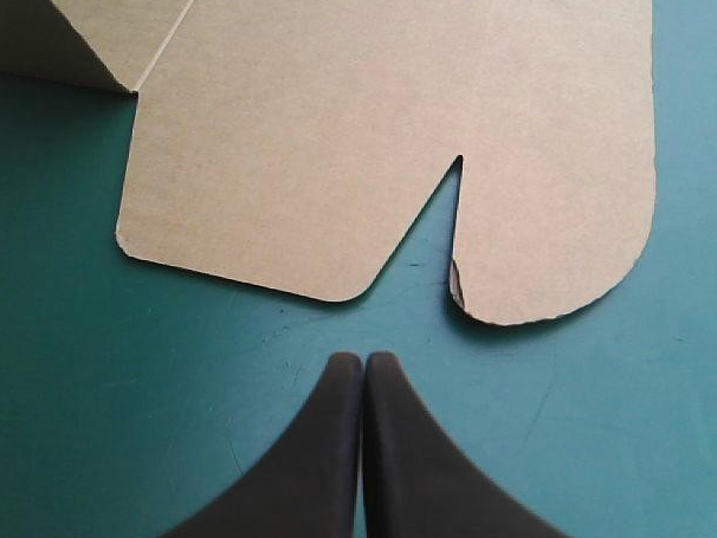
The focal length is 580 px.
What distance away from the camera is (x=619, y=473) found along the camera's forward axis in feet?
0.77

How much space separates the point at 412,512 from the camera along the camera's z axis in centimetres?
6.8

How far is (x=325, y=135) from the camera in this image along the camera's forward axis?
30.0cm

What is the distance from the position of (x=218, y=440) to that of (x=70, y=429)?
5.7 cm

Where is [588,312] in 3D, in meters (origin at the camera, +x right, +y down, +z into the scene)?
(0.103, 0.019, 0.264)

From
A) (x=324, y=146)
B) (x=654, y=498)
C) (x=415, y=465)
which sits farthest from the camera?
(x=324, y=146)

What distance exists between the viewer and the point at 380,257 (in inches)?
10.63

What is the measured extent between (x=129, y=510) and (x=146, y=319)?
0.07 m

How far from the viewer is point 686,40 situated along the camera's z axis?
35.3 cm

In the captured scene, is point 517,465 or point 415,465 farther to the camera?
point 517,465

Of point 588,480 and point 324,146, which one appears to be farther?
point 324,146

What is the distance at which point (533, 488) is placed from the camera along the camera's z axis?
22.9cm

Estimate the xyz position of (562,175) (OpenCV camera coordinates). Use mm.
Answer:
(105, -48, 300)

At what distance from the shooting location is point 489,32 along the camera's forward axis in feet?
1.12

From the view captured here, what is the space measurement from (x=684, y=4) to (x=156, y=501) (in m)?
0.41

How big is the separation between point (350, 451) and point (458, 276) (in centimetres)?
18.9

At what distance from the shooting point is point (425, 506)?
0.229ft

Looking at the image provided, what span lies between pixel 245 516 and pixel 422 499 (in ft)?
0.07

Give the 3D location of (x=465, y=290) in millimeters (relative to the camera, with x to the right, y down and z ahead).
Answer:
(48, 10, 265)

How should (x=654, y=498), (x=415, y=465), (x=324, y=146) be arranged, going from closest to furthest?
(x=415, y=465), (x=654, y=498), (x=324, y=146)

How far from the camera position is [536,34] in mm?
344

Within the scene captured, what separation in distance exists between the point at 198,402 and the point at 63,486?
5.4cm

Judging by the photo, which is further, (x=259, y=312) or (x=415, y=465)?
(x=259, y=312)
